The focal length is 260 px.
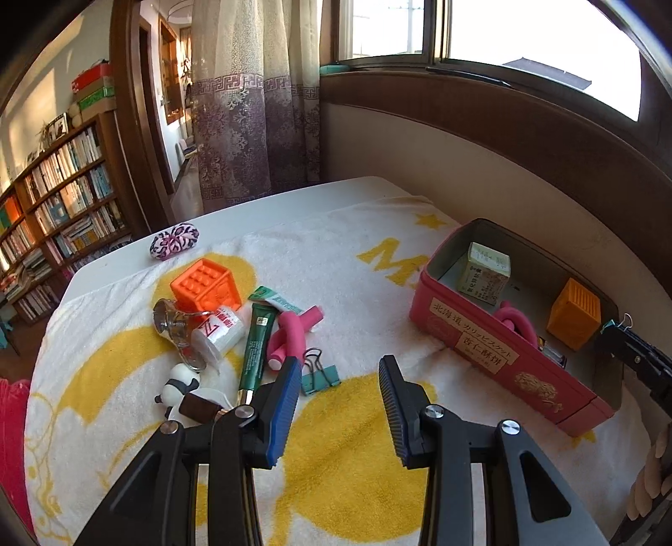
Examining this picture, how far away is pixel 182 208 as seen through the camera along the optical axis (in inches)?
82.92

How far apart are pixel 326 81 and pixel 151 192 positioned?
132.0cm

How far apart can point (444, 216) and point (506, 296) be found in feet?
0.691

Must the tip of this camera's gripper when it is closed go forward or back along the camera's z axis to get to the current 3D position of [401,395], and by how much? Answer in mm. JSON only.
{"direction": "back", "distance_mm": 41}

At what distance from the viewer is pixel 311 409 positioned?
0.645 ft

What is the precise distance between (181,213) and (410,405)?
2.601 m

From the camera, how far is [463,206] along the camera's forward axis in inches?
16.93

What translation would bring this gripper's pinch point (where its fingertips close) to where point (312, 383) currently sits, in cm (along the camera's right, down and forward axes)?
(-2.3, 4.0, 8.0)

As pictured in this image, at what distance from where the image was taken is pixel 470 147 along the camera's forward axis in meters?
0.352

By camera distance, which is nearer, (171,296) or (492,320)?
(492,320)

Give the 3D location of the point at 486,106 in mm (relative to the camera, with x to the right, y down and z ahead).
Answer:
(229, -297, 275)

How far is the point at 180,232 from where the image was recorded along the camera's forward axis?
35.6 centimetres

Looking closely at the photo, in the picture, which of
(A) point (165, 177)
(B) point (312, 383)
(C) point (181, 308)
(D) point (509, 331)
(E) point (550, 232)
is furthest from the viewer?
(A) point (165, 177)

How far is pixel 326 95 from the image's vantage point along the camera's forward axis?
71.9 centimetres

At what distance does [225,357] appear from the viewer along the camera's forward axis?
233mm

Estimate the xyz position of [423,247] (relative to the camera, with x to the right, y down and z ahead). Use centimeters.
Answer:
(11.9, -6.9, 35.5)

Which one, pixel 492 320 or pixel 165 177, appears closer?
pixel 492 320

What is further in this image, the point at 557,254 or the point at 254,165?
the point at 254,165

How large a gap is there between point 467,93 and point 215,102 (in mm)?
656

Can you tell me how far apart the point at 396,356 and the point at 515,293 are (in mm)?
191

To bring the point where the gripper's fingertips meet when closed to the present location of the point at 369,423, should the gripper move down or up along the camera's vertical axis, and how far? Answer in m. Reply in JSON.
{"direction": "down", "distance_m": 0.064}

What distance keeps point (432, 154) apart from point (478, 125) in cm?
13.9

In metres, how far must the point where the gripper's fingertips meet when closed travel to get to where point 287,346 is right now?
0.091

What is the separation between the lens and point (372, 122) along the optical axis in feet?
1.870

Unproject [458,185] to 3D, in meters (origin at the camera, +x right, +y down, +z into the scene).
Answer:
(0.222, -0.206, 0.419)

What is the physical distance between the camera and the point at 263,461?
2.51 inches

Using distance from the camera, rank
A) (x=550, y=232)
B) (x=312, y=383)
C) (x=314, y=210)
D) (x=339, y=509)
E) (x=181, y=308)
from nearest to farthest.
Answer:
1. (x=339, y=509)
2. (x=312, y=383)
3. (x=181, y=308)
4. (x=550, y=232)
5. (x=314, y=210)
